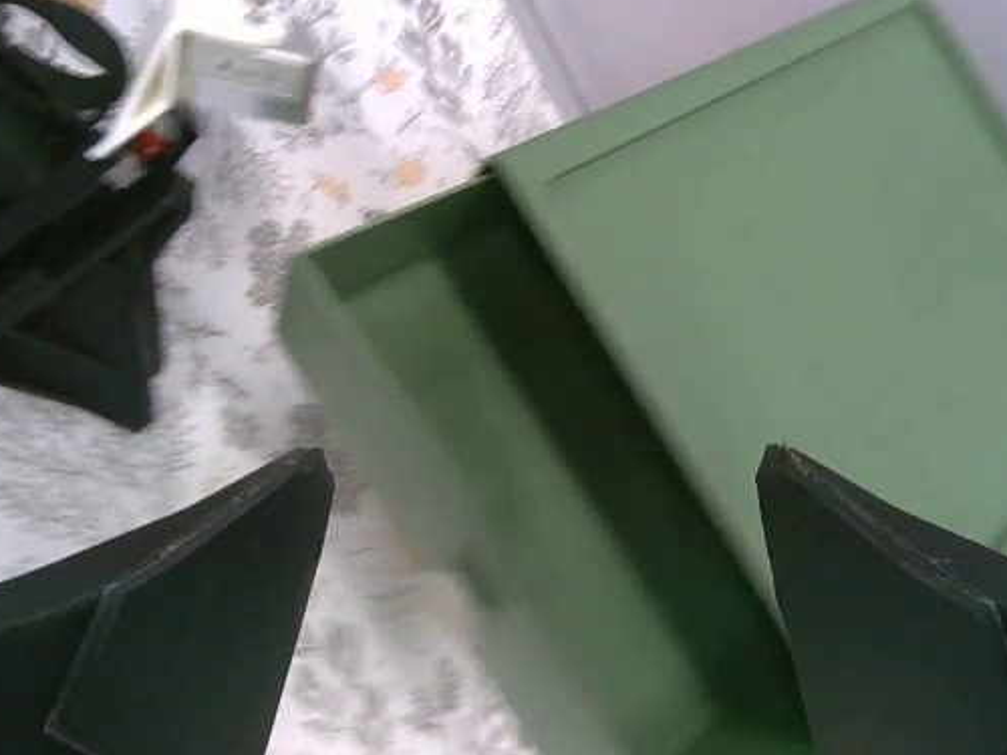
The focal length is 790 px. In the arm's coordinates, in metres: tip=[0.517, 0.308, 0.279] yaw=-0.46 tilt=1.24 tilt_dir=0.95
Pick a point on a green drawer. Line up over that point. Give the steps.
Green drawer: at (802, 244)
Going straight down, the gripper lands at: (461, 501)
Gap right in the picture ≈ 0.100 m
Gap up in the picture ≈ 0.083 m
Picture right, in the arm's axes = (cos(yaw), sin(yaw)) = (cos(-0.46), sin(-0.46)) = (0.896, -0.444)
Picture up, in the arm's axes = (-sin(yaw), cos(yaw)) = (0.444, 0.896)
Move = gap right × picture right + gap up × picture up = 0.100 × (0.896, -0.444) + 0.083 × (0.444, 0.896) = (0.126, 0.030) m
Target = tip + move = (0.517, 0.308) + (0.126, 0.030) = (0.643, 0.338) m
Length of the move = √(0.126² + 0.030²) = 0.130 m
Lined up already (within 0.02 m)? 0.130 ≥ 0.02, so no
